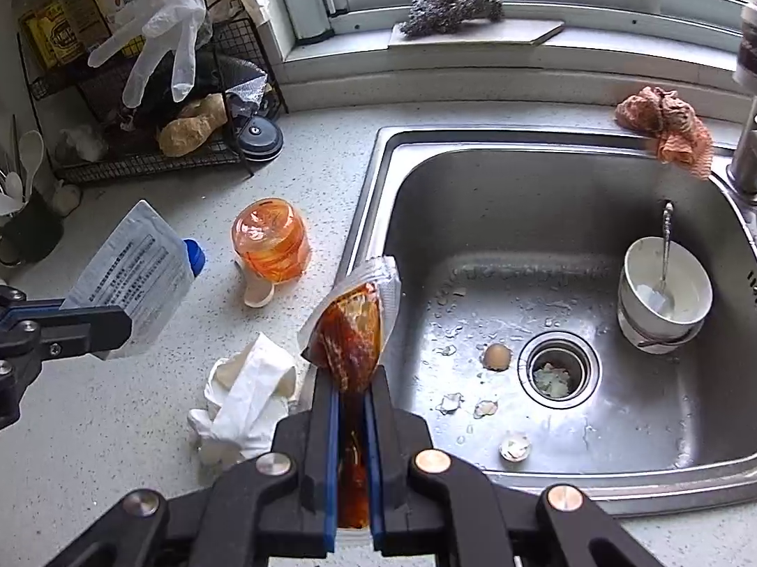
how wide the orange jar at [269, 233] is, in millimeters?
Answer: 60
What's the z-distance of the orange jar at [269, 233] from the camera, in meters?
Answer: 0.348
